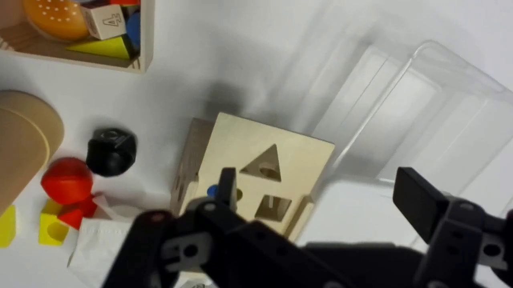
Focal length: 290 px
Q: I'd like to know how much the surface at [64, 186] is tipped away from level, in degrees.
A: approx. 7°
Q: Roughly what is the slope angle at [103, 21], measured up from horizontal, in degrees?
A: approx. 36°
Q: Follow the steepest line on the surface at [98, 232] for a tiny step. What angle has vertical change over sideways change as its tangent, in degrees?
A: approx. 27°
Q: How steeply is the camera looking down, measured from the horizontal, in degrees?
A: approx. 58°
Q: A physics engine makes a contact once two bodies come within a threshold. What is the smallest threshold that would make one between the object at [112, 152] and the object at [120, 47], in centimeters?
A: approx. 10 cm
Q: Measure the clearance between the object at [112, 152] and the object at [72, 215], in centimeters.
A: approx. 7 cm
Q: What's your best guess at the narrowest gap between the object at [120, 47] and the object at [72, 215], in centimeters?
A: approx. 21 cm
